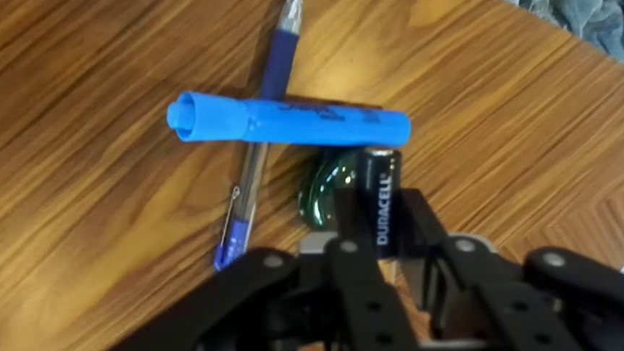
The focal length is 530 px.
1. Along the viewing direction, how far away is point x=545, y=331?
9.3 cm
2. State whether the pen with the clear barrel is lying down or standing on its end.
Lying down
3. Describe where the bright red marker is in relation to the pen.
The marker is bright blue, not red, and it lies across the pen.
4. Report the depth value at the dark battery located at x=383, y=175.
16.0 cm
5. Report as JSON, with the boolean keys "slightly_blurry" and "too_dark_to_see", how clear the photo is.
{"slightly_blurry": true, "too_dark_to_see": false}
